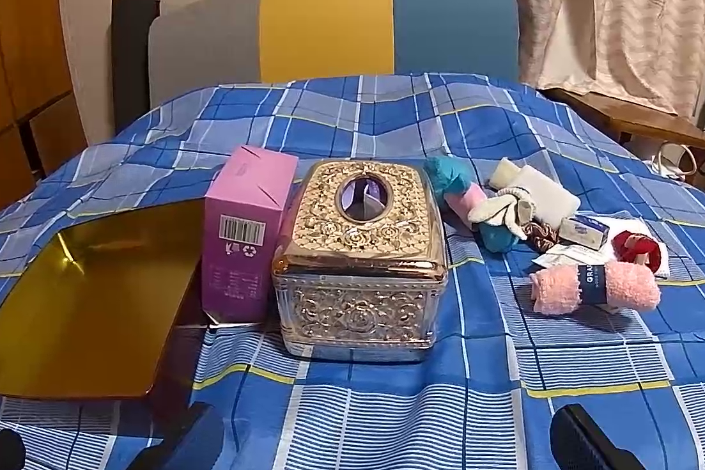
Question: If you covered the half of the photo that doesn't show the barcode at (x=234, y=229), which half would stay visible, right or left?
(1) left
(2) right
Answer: (1)

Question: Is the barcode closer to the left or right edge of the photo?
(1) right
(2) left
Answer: (2)

